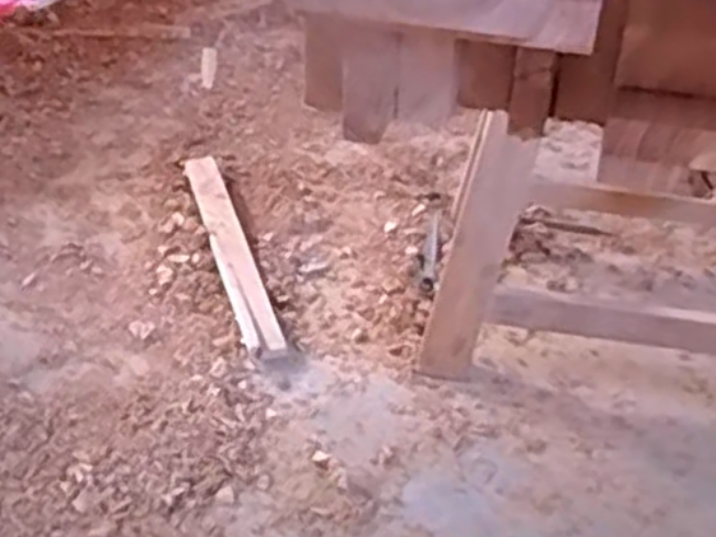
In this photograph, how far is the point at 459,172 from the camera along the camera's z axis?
4.924 ft

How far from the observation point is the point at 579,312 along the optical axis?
1.044 metres

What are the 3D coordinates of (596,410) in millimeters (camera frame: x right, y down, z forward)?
(267, 159, 1055)

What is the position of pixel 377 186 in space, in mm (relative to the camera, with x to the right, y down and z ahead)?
(30, -126, 1449)

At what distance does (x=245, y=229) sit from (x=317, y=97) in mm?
836

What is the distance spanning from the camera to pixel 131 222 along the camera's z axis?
1357mm

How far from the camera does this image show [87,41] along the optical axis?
187.8cm

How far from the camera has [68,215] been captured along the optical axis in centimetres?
137.5

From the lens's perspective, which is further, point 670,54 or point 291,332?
point 291,332

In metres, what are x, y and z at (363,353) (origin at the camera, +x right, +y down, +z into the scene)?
(0.007, 0.101, 1.130)

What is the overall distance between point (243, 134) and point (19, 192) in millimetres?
371

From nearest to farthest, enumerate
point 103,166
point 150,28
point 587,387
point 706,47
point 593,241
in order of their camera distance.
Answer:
point 706,47 < point 587,387 < point 593,241 < point 103,166 < point 150,28

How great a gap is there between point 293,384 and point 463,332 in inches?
8.01

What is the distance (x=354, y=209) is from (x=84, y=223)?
391mm

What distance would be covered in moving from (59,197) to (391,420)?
0.667 m

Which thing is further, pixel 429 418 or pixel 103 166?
pixel 103 166

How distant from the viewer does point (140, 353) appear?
3.654 feet

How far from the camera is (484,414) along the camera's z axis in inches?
41.40

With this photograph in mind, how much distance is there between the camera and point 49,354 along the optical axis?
3.639 ft

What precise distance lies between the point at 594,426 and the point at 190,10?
1377 mm

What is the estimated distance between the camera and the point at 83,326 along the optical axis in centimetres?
115.8

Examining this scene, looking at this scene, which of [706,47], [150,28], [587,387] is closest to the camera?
[706,47]

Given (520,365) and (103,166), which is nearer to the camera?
(520,365)
